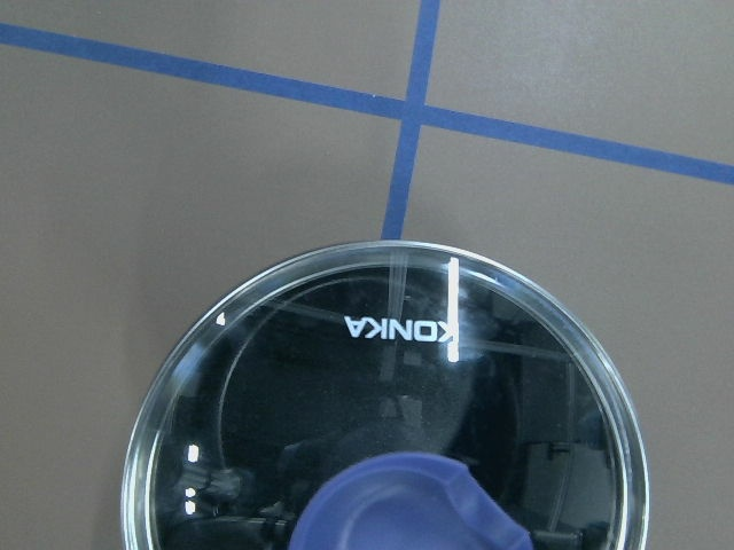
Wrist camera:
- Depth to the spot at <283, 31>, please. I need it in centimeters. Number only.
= 26.8
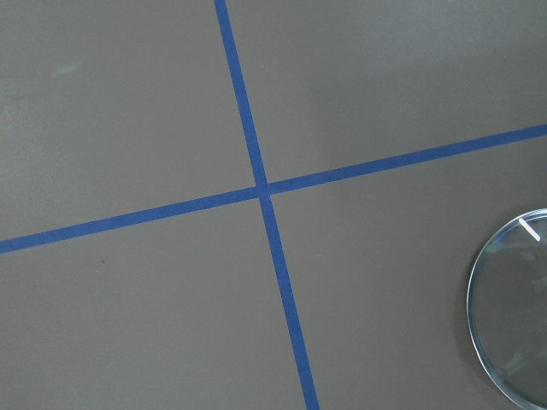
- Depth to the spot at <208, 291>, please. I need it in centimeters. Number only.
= 32.5
